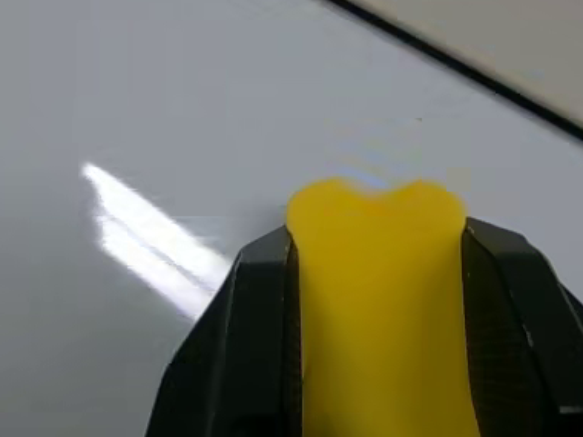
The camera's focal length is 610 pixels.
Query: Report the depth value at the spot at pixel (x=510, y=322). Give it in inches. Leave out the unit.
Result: 2.8
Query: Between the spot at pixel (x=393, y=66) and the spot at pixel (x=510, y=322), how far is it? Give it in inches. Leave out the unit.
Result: 2.9
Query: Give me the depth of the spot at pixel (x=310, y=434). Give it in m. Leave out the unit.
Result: 0.085
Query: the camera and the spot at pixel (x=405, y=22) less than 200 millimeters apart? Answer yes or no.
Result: yes
